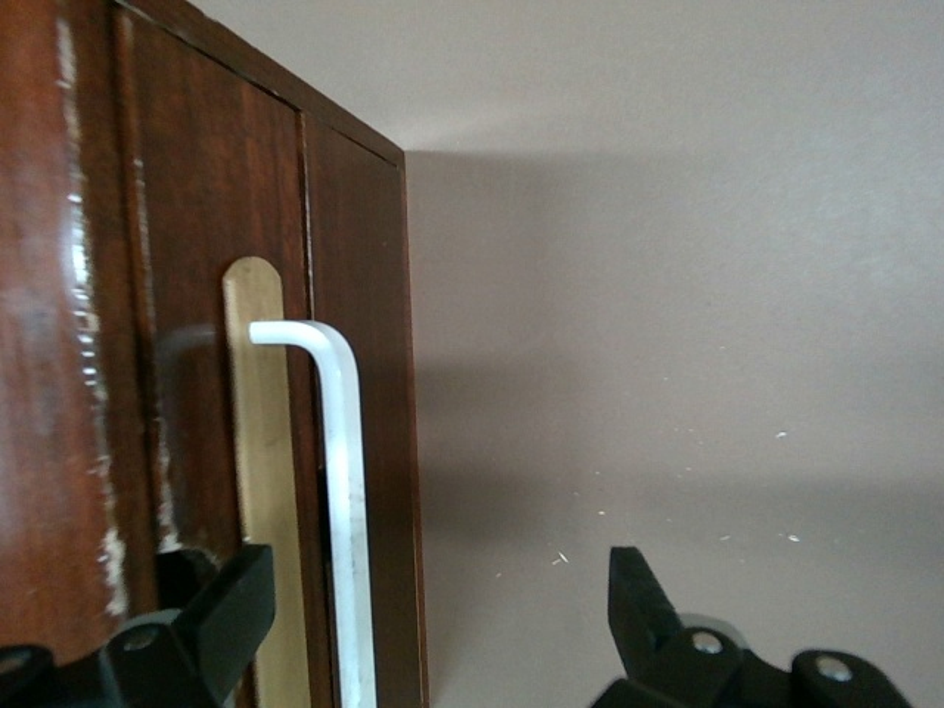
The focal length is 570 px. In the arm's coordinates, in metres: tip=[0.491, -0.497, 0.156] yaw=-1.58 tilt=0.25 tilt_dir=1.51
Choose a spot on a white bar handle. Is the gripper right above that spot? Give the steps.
White bar handle: at (332, 354)
Where the gripper would land: (530, 447)
Gap right in the image ≈ -0.035 m
Gap up in the image ≈ 0.065 m
Image right, in the arm's axes = (cos(yaw), sin(yaw)) = (cos(-1.58), sin(-1.58)) = (-0.009, -1.000)
Image up, in the arm's axes = (-sin(yaw), cos(yaw)) = (1.000, -0.009)
Move = gap right × image right + gap up × image up = -0.035 × (-0.009, -1.000) + 0.065 × (1.000, -0.009) = (0.065, 0.034) m
Target = tip + move = (0.491, -0.497) + (0.065, 0.034) = (0.556, -0.463) m
Length of the move = √(0.065² + 0.034²) = 0.073 m
Lined up (within 0.02 m)? 0.073 ≥ 0.02, so no
